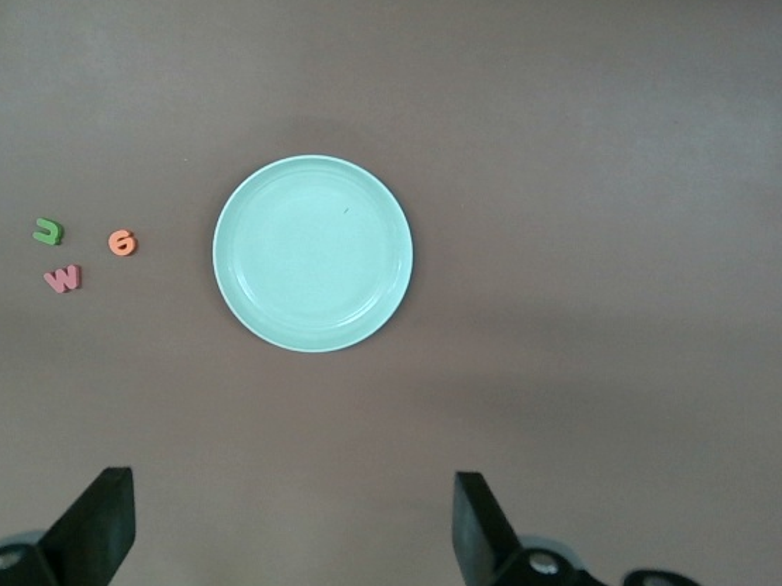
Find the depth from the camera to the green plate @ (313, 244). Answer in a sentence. The green plate @ (313, 244) sits about 561 mm away.
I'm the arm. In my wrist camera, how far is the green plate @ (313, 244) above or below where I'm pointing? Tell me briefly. Approximately 55 mm up.
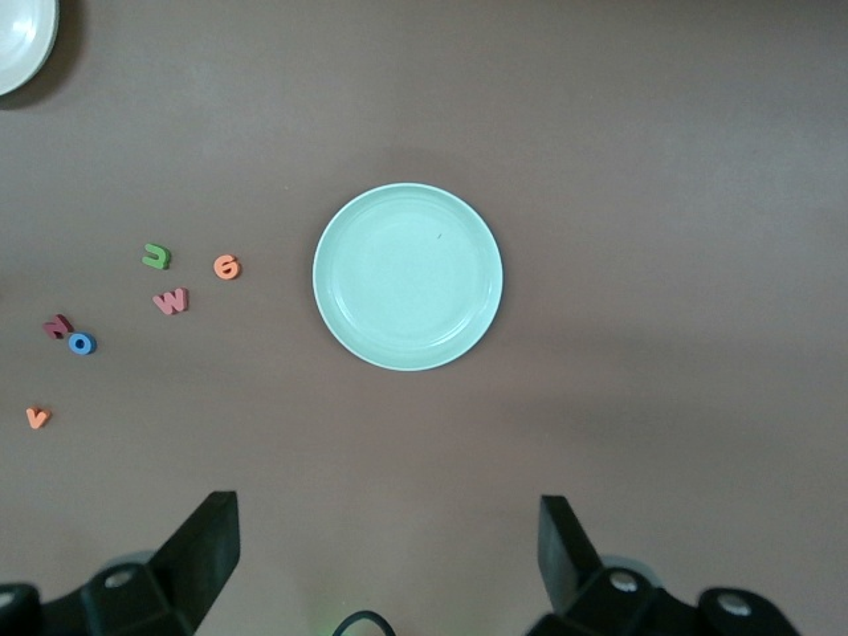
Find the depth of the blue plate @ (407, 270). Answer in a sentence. The blue plate @ (407, 270) sits about 556 mm away.
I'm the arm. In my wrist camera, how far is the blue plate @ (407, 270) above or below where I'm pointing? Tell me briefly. Approximately 67 mm up.
